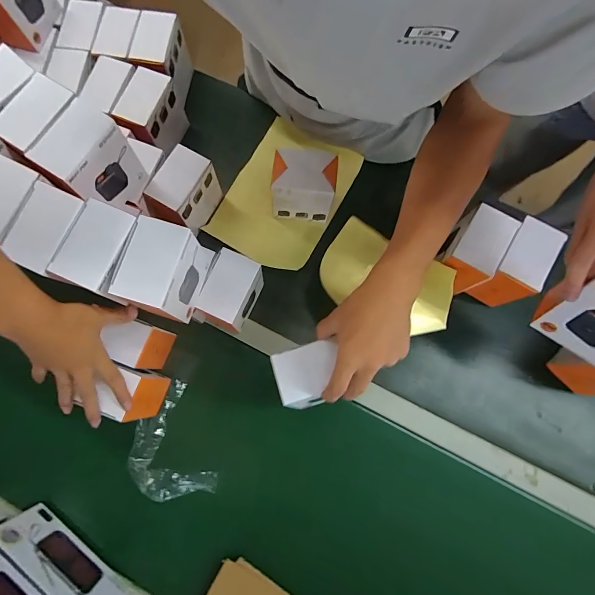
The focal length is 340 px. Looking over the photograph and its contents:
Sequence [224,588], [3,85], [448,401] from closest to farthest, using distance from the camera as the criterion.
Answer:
1. [3,85]
2. [224,588]
3. [448,401]

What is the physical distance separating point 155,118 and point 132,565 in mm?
720

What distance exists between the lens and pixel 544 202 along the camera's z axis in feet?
4.394

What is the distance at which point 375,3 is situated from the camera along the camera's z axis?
230 mm

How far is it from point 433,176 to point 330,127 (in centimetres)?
24.2

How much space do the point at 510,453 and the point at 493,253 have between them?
318 mm

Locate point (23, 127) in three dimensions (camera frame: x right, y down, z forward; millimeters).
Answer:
(-336, -208, 398)

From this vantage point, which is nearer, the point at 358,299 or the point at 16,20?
the point at 358,299

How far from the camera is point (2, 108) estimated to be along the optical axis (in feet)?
1.323

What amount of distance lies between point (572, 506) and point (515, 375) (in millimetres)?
204

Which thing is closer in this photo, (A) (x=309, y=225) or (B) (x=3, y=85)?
(B) (x=3, y=85)

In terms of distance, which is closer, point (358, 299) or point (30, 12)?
point (358, 299)

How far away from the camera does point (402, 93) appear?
0.324 metres

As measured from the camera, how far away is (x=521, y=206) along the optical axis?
1525mm

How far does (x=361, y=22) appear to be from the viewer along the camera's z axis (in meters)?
0.246

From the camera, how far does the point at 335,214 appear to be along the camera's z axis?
0.632 metres

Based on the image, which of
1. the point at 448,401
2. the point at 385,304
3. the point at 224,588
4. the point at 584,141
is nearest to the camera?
the point at 385,304

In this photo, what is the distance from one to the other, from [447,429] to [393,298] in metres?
0.328

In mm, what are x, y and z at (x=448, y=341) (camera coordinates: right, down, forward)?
(259, 77, 614)

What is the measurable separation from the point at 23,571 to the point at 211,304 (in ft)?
1.345

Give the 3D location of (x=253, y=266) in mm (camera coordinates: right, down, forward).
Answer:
(-65, -45, 497)

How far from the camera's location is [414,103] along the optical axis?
13.21 inches

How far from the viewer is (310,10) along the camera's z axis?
0.803 ft
